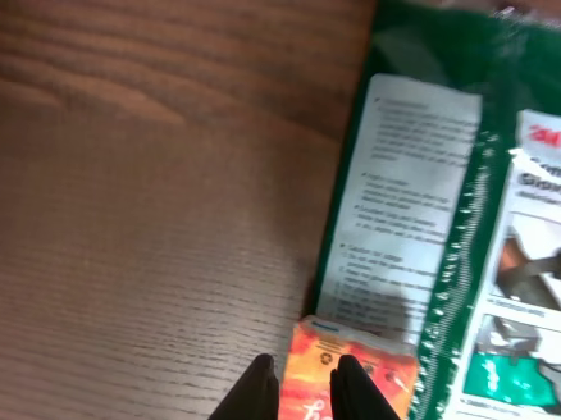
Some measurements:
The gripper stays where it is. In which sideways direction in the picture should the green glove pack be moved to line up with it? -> left
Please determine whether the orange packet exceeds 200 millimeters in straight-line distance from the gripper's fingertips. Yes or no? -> no
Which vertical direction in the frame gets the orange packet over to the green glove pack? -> up
